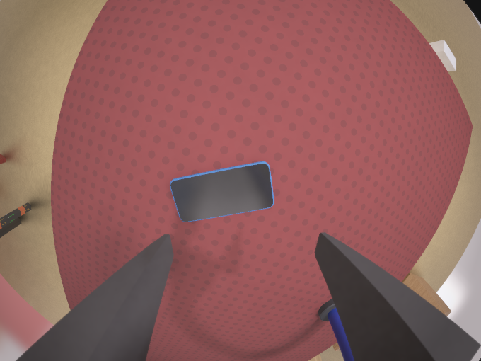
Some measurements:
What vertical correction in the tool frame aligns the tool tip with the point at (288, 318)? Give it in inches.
15.0 inches down
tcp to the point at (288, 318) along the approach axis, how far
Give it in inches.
7.0 inches
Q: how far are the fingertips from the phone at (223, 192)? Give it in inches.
7.0 inches
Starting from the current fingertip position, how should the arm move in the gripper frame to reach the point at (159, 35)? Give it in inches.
4.6 inches to the left, 8.7 inches up, 7.4 inches forward
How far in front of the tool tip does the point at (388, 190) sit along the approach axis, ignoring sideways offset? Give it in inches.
7.1 inches
